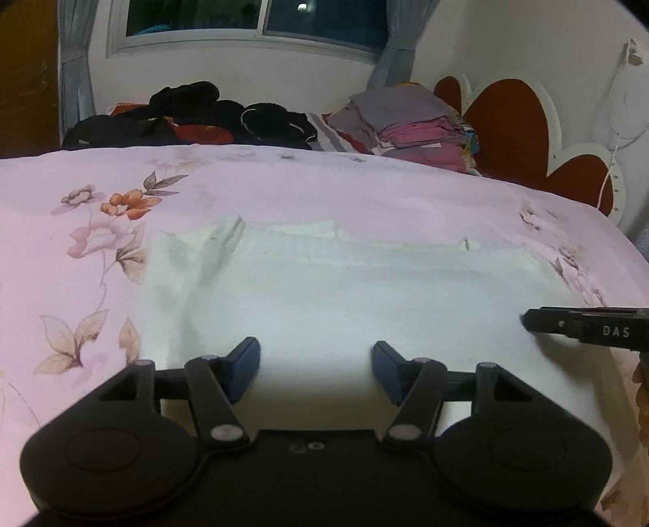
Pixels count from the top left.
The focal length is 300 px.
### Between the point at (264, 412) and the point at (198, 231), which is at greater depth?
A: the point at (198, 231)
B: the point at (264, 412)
A

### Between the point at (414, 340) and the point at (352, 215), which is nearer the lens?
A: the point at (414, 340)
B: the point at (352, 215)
A

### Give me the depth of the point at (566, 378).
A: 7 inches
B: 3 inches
A

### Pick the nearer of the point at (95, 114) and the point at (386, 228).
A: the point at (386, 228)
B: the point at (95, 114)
A

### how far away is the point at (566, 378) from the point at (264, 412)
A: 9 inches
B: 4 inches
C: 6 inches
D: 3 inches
A

